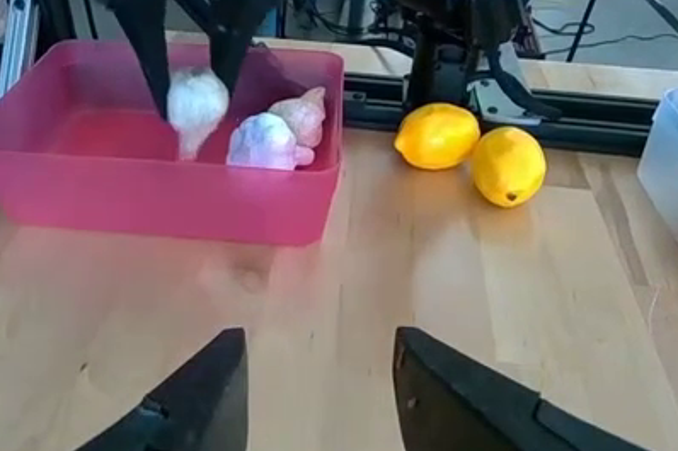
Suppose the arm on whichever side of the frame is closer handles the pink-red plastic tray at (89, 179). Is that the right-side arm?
no
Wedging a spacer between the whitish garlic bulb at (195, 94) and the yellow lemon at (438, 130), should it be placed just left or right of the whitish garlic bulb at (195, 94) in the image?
right
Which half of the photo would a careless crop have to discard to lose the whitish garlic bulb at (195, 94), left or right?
left
